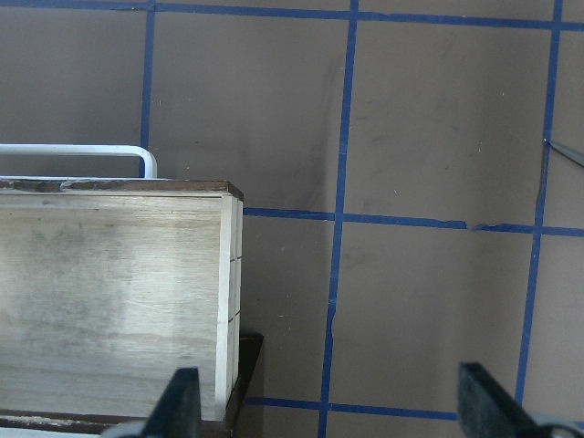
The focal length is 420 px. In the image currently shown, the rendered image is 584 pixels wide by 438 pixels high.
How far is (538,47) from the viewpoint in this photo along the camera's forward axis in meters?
0.491

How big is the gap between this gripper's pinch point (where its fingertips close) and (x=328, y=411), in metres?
0.413

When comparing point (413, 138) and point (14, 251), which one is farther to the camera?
point (413, 138)

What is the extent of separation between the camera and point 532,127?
49.7 cm

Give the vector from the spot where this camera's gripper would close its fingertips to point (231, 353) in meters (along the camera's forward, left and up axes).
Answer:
(0.215, 0.067, -0.060)

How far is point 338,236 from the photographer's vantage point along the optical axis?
0.516 m

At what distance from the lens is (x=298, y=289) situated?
0.522 meters

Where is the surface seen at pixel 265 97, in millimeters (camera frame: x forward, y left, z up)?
(508, 34, 148)

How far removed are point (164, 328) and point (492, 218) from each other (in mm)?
389

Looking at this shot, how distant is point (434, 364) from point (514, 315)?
11.3cm

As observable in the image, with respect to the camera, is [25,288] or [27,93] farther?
[27,93]

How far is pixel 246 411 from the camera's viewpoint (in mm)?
533

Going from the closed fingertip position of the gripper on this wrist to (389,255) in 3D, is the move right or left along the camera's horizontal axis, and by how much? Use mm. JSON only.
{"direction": "right", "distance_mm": 104}

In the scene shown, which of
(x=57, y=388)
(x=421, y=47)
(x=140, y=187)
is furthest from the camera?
(x=421, y=47)

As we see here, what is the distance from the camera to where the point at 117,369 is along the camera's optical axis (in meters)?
0.405

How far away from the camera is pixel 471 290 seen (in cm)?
51.3

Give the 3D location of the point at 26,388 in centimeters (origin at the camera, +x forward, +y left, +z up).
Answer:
(40.8, 25.8, -16.2)

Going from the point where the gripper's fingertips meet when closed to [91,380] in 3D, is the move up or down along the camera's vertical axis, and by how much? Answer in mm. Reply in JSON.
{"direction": "down", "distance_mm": 95}

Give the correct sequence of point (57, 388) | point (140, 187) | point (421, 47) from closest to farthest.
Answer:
point (140, 187)
point (57, 388)
point (421, 47)

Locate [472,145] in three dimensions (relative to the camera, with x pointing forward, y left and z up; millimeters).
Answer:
(501, -212, 89)

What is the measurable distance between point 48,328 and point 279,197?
27.8 cm

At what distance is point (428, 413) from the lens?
0.526 metres

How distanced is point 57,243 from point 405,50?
1.419 ft

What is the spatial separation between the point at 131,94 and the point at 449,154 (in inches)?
15.32

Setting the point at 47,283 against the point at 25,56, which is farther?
the point at 25,56

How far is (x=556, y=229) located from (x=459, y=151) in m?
0.149

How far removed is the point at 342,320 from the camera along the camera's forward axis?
52.2cm
